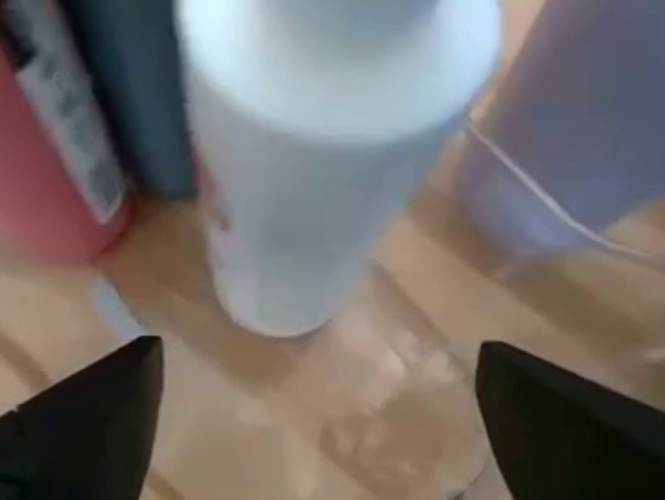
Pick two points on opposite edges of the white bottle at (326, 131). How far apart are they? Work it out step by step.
True size ≈ 4.4 cm
Endpoints: (192, 131), (455, 131)
Size in the image = 455 - 192 = 263 px
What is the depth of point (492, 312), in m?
0.219
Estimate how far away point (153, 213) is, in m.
0.225
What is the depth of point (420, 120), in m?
0.085
